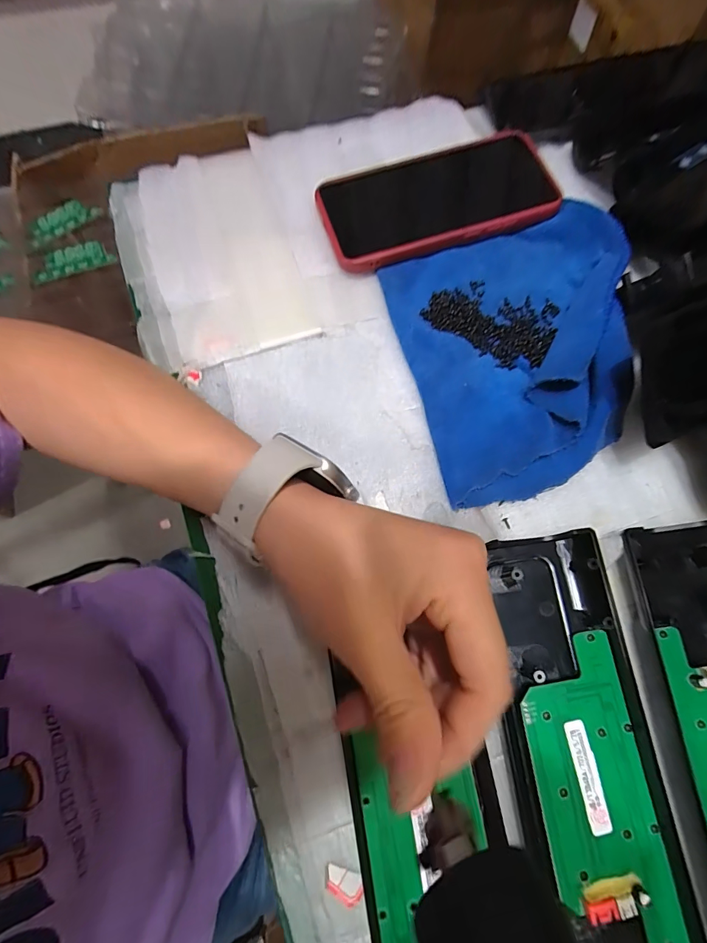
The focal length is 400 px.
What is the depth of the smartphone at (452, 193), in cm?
28.3
